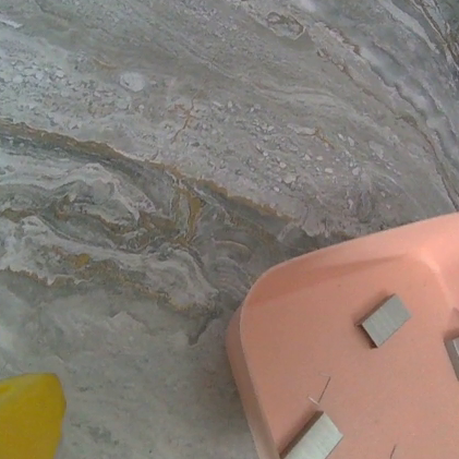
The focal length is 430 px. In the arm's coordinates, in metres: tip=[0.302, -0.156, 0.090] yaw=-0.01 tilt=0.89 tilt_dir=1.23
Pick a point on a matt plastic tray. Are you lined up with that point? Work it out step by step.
Matt plastic tray: pixel (415, 291)
Going straight down, the gripper lands at: (200, 401)
Error right in the image ≈ 0.100 m
Error up in the image ≈ 0.049 m
Image right, in the arm's axes = (cos(yaw), sin(yaw)) = (cos(-0.01), sin(-0.01)) = (1.000, -0.010)
Image up, in the arm's axes = (-sin(yaw), cos(yaw)) = (0.010, 1.000)
Move = error right × image right + error up × image up = 0.100 × (1.000, -0.010) + 0.049 × (0.010, 1.000) = (0.100, 0.048) m
New position = tip + move = (0.302, -0.156) + (0.100, 0.048) = (0.402, -0.108) m
Distance to move = √(0.100² + 0.048²) = 0.111 m
Lined up (within 0.02 m)? 0.111 ≥ 0.02, so no
